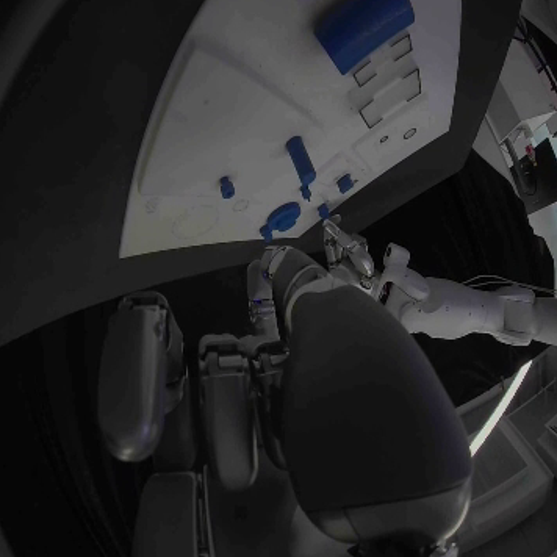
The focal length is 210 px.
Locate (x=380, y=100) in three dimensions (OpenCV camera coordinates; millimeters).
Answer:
(90, -139, 159)

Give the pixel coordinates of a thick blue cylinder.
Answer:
(365,21)

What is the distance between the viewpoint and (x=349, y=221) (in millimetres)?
612

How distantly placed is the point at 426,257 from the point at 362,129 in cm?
101.2

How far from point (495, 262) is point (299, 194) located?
1.423 m

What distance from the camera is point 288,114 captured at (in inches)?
6.30

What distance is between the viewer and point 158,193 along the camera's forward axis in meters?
0.167

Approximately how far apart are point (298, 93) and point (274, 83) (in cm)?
2.5

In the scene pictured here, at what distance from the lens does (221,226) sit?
0.993ft

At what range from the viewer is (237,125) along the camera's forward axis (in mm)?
149

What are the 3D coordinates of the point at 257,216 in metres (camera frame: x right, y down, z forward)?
(-0.034, -0.078, 0.330)

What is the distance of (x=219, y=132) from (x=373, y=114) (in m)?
0.146

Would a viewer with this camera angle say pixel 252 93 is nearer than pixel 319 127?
Yes

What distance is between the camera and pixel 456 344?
846 mm

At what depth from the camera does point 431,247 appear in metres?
0.955

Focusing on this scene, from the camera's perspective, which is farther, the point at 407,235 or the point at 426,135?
the point at 407,235

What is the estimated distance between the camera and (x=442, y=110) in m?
0.210

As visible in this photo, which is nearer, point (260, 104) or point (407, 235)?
point (260, 104)
